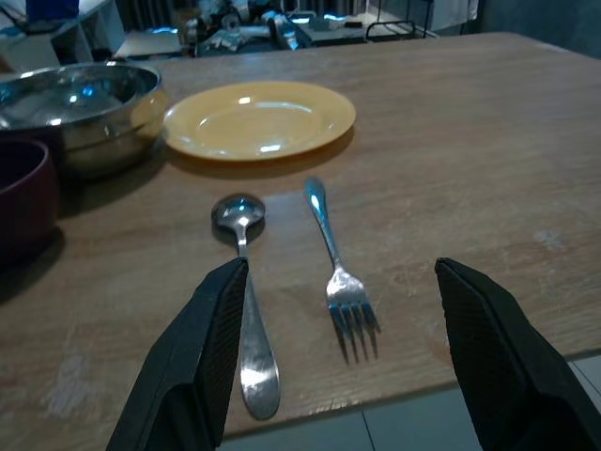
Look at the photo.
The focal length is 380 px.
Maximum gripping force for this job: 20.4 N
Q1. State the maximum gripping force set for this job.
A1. 20.4 N

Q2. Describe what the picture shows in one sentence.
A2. Two black gripper fingers frame a spoon and a fork on a wooden tabletop, with a yellow plate, a shiny metal bowl and a dark bowl behind them.

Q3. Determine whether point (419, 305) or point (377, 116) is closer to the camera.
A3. point (419, 305)

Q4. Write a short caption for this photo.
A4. A robot gripper reaches over cutlery and dishes on a wooden table.

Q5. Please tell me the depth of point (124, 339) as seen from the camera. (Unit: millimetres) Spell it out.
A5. two hundred twelve millimetres

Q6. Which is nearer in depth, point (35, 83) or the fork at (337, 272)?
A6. the fork at (337, 272)

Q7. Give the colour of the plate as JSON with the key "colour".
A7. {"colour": "yellow"}

